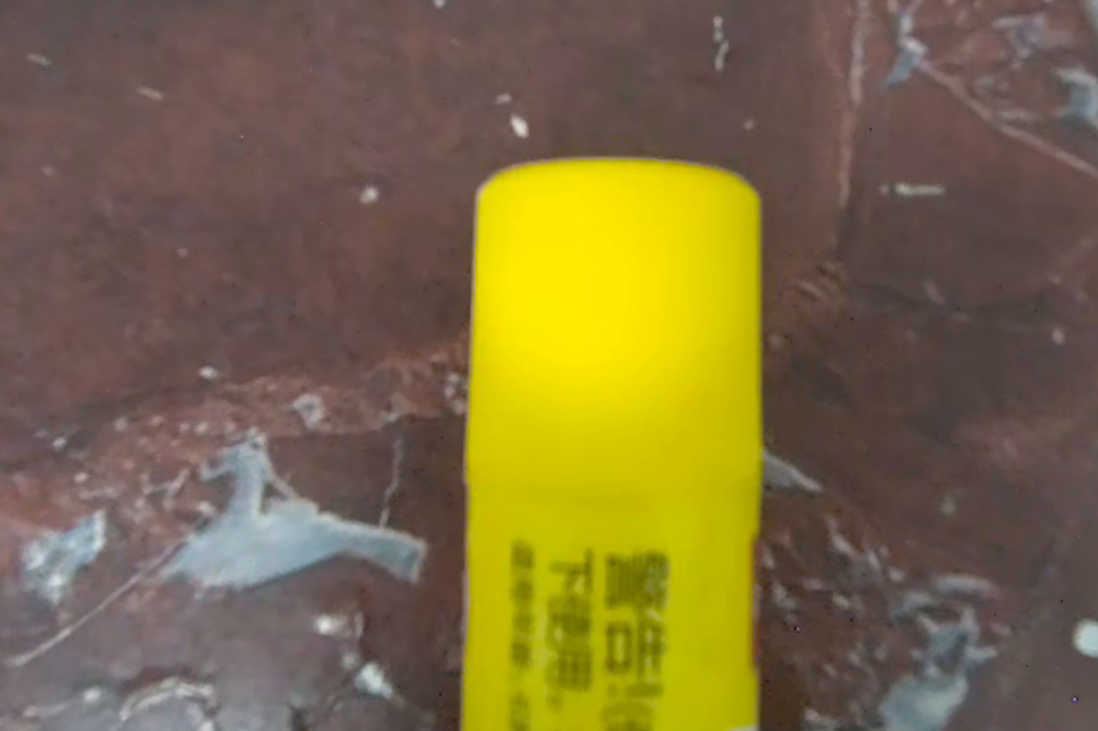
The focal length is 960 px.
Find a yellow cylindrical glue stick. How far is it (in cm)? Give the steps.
Position in the image: (612, 350)
Endpoints: (466, 633), (751, 636)
Apparent span = sqrt((751 - 466)^2 + (636 - 633)^2) = 285 px
Physical span: about 2.3 cm
Depth = focal length * physical span / apparent span = 960 * 2.3 / 285 = 7.7 cm
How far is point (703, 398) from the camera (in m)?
0.077
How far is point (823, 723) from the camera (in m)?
0.099
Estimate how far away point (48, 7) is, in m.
0.099
